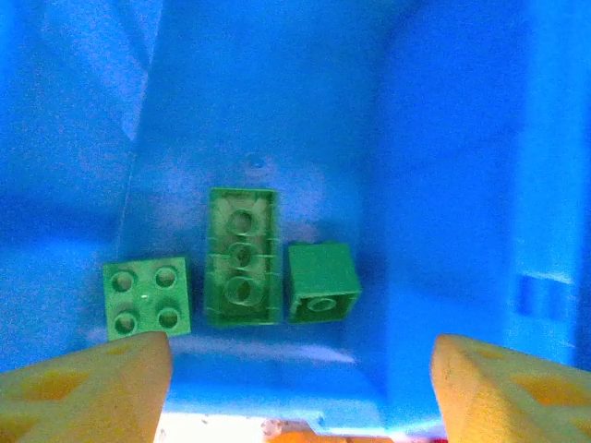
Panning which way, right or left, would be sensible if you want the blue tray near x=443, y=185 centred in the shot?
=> Right
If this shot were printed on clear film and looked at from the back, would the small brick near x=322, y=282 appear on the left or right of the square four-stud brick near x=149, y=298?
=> Left
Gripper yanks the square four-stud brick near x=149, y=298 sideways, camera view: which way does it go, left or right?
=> Right
